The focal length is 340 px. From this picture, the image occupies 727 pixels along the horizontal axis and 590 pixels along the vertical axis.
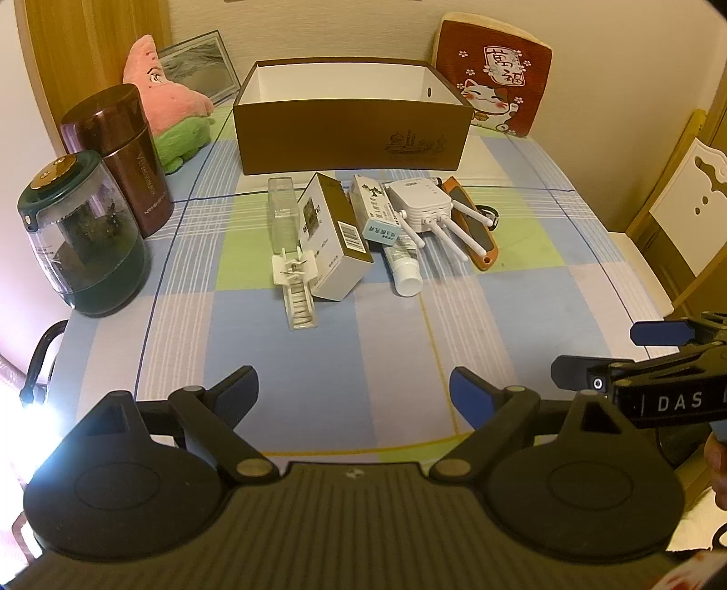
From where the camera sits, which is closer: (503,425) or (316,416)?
(503,425)

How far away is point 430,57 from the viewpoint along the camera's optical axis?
0.707 metres

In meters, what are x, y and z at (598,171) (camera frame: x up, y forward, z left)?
(0.472, 1.038, -0.981)

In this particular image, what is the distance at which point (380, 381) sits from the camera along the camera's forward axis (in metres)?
0.293

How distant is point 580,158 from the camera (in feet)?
3.233

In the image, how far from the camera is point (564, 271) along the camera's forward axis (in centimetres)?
39.0

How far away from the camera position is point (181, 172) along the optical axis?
0.485 meters

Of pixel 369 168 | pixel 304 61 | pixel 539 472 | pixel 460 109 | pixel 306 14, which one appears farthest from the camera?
pixel 306 14

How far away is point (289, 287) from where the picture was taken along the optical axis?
31.0 centimetres

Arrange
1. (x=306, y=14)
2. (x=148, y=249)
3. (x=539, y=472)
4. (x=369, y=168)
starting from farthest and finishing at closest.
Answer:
1. (x=306, y=14)
2. (x=369, y=168)
3. (x=148, y=249)
4. (x=539, y=472)

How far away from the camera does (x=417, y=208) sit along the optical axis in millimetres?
375

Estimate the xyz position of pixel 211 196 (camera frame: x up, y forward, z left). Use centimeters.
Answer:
(13.4, 44.9, 20.8)

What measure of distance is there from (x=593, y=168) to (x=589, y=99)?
32.7 cm

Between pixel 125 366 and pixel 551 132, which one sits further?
pixel 551 132

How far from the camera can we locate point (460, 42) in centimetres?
49.9

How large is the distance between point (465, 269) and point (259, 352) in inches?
9.66

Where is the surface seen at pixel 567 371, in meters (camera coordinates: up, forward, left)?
(-0.045, 0.154, -0.116)

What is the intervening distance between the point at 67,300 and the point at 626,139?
1.634 meters

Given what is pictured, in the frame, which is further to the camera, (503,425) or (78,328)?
(78,328)

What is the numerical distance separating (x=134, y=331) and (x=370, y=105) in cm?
40.3

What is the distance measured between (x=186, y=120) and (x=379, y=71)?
381 millimetres

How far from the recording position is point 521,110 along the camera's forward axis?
0.571 metres

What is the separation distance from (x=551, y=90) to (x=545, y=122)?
0.118 m
